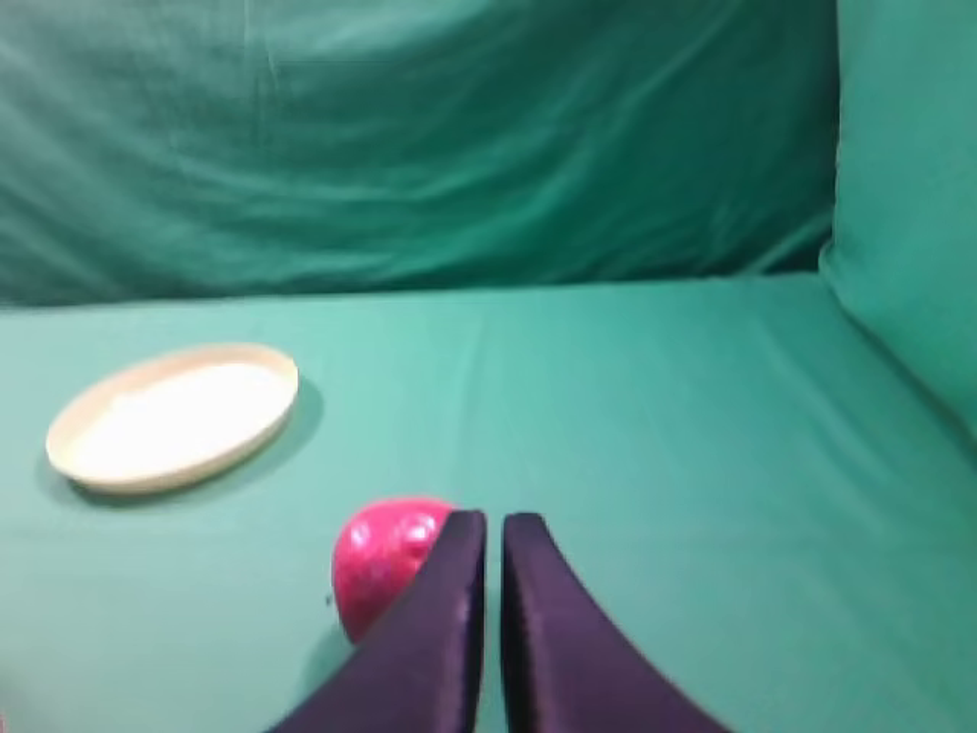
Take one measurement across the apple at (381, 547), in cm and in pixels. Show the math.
Physical size ≈ 6.4 cm
Endpoints: (336, 604), (421, 498)
Size in pixels = √((421 − 336)² + (604 − 498)²) = 136 px
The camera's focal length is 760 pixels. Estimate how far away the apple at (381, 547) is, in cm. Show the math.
Distance from the camera = focal length × physical size / size in pixels = 760 × 6.4 / 136 = 35.8 cm
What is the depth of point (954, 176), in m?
0.476
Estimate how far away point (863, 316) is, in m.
0.610
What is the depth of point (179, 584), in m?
0.460
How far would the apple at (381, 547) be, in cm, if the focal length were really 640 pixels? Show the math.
Distance from the camera = focal length × physical size / size in pixels = 640 × 6.4 / 136 = 30.1 cm
